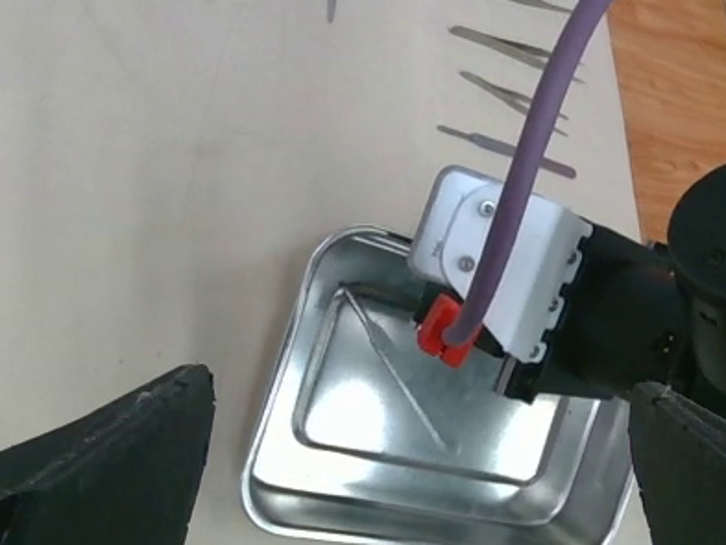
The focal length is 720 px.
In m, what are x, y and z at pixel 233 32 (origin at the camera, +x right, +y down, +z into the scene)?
(-0.078, -0.147, 0.456)

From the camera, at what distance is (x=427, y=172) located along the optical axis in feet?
1.62

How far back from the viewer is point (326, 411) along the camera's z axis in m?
0.41

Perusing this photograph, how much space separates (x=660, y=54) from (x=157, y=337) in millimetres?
519

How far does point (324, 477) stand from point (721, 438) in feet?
1.06

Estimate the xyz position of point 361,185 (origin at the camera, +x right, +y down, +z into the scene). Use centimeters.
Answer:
(0.0, -5.5, 46.7)

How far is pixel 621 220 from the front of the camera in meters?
0.57

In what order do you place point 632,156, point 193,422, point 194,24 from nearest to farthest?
point 193,422, point 194,24, point 632,156

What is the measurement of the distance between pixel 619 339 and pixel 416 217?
0.733 feet

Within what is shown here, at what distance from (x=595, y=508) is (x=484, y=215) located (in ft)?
0.90

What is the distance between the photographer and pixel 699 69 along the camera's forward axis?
67.3 cm

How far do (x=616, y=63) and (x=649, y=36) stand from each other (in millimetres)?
66

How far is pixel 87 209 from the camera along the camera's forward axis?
389 mm

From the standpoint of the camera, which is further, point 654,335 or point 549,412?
point 549,412

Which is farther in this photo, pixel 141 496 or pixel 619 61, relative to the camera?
pixel 619 61

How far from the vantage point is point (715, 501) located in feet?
0.33

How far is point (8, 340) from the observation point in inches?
14.01

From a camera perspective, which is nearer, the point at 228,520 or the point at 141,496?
the point at 141,496

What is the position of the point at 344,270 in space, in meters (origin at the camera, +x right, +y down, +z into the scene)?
(-0.010, -0.001, 0.411)

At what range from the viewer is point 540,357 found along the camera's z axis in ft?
0.93

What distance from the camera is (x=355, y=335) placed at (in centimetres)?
42.9

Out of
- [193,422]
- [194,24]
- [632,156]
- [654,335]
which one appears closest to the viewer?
[193,422]

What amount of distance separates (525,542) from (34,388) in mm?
284
